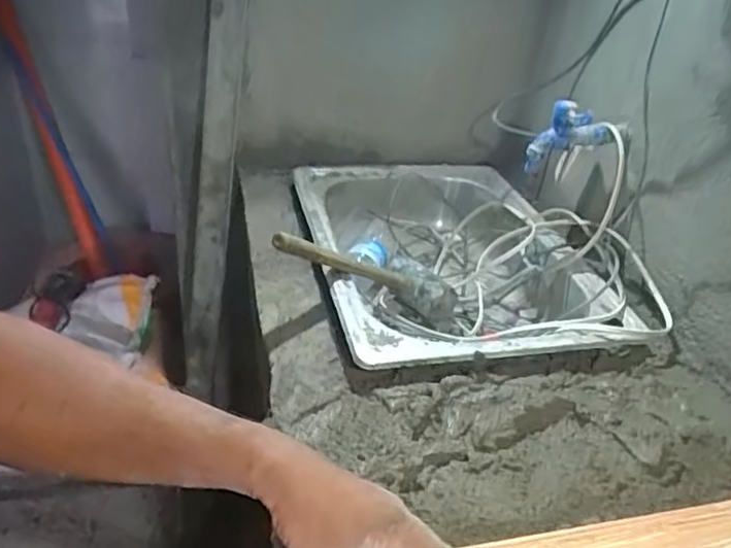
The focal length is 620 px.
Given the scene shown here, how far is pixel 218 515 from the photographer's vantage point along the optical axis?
1481 mm

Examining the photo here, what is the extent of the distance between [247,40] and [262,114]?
7.18 inches

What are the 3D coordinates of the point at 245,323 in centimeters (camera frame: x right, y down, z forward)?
(-21.0, 8.8, 109.5)

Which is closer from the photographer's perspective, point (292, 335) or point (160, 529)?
point (292, 335)

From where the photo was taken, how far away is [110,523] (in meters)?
1.512

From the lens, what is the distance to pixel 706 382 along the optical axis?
757mm

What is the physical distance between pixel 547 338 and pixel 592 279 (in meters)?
0.187

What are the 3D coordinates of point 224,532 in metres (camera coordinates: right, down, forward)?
(-0.332, 0.607, 1.468)

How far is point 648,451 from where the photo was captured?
629mm

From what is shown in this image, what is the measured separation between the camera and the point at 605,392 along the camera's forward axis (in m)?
0.724

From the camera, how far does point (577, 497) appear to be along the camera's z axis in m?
0.585

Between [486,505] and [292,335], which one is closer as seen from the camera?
[486,505]

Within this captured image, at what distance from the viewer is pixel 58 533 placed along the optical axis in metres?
1.502

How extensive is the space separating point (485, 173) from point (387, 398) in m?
0.671

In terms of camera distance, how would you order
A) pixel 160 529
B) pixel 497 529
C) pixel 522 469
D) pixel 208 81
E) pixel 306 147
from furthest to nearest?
pixel 160 529, pixel 306 147, pixel 208 81, pixel 522 469, pixel 497 529

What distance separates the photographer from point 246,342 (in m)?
1.105

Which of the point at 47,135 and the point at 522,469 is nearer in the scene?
the point at 522,469

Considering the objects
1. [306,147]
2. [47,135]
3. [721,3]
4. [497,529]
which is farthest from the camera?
[47,135]

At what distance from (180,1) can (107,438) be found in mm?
727

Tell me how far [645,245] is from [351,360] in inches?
18.75

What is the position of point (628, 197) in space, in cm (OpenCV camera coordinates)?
(38.9, -11.4, 91.6)

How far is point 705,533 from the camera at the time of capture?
55.0 cm

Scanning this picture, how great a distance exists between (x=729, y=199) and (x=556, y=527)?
0.448 metres
